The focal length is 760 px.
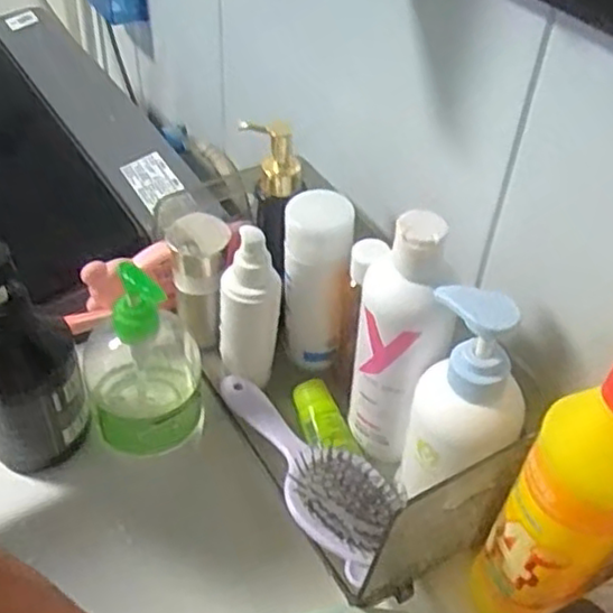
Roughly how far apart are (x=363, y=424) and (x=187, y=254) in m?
0.176

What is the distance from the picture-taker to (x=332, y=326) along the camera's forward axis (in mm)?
580

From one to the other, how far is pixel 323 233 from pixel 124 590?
0.990 feet

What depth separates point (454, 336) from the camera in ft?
1.516

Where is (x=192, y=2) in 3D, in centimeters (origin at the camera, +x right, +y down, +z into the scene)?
(-12.9, -34.4, 84.2)

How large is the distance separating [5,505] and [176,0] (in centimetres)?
59.6

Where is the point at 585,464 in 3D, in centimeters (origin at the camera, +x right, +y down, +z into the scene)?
(13.3, 7.5, 37.1)

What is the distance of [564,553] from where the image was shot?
0.404 meters

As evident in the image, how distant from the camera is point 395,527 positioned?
16.48 inches

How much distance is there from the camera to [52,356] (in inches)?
19.78

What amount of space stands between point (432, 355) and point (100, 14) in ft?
2.345

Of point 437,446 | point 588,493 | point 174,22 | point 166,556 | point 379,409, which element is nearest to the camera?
point 588,493

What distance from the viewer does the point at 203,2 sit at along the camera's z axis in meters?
0.825

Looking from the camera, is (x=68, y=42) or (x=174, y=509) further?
(x=68, y=42)

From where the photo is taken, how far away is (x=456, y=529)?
0.477 metres

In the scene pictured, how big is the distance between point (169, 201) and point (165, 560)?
277 millimetres

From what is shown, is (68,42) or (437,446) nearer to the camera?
(437,446)

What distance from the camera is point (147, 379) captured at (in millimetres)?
597

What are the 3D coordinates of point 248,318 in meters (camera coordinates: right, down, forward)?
(-0.043, 0.009, 0.562)

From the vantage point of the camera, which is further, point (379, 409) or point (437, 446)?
point (379, 409)

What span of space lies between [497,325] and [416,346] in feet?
0.225

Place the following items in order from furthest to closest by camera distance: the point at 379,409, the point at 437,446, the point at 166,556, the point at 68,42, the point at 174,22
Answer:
the point at 68,42 > the point at 174,22 > the point at 166,556 > the point at 379,409 > the point at 437,446

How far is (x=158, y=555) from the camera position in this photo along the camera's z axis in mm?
579
